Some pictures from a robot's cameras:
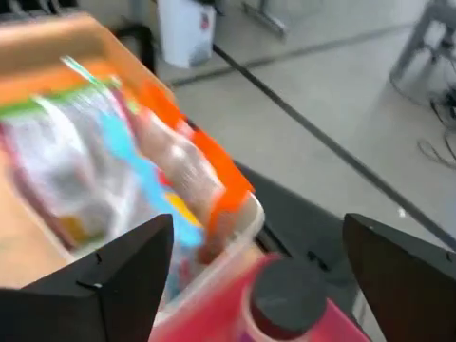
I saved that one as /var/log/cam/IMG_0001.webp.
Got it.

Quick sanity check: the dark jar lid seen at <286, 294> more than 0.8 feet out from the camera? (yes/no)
No
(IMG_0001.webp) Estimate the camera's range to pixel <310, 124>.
5.9 feet
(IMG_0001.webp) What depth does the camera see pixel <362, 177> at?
5.1 feet
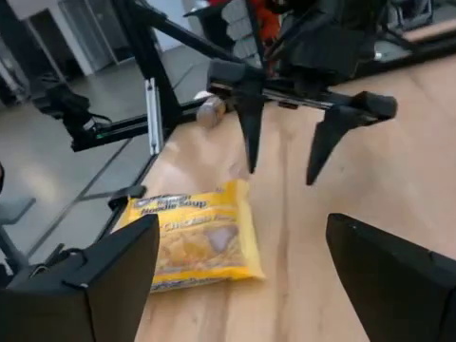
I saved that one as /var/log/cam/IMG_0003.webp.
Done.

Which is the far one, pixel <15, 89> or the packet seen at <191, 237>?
Pixel <15, 89>
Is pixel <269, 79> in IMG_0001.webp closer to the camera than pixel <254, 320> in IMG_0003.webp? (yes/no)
No
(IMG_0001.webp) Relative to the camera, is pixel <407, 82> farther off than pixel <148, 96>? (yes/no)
Yes
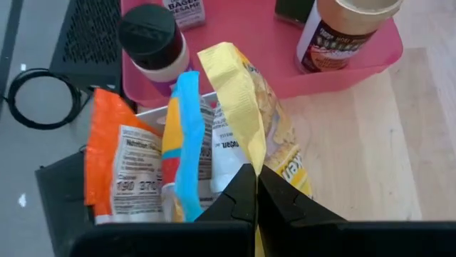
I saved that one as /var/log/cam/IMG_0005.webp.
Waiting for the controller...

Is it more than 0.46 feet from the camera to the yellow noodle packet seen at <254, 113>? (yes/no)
No
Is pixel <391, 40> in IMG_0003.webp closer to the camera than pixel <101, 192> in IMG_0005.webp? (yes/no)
No
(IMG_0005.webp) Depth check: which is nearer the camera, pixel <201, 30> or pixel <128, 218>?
Pixel <128, 218>
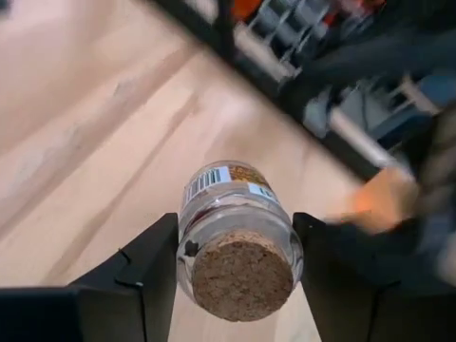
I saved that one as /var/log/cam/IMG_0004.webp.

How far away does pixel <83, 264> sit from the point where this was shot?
0.7 feet
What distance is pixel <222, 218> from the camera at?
0.3 feet
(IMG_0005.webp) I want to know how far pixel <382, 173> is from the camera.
0.8 feet
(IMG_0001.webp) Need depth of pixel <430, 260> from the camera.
0.2 feet
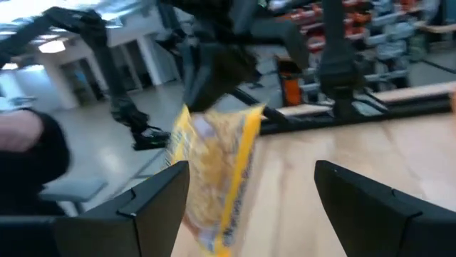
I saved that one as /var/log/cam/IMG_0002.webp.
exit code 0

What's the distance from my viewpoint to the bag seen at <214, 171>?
0.6 feet
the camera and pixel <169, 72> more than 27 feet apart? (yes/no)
No
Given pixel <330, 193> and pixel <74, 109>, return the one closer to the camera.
Pixel <330, 193>
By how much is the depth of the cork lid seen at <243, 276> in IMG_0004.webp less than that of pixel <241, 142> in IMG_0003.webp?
1.3 feet
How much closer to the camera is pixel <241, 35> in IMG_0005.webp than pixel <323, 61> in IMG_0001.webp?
6.8 feet
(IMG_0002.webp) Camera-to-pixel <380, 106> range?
1.7 feet
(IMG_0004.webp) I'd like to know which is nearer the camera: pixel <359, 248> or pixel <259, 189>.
Pixel <359, 248>
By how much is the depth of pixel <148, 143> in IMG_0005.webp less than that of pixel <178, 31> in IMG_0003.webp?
1.3 feet
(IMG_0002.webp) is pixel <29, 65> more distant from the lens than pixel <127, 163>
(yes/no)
Yes
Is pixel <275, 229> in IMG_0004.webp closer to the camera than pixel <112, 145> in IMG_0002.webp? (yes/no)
Yes
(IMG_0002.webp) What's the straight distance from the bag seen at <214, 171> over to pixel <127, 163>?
10.0 feet
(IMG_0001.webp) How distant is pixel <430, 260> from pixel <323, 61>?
8.3 feet
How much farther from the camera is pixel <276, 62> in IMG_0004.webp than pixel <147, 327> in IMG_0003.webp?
1.1 feet
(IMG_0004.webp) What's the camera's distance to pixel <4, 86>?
0.8 feet
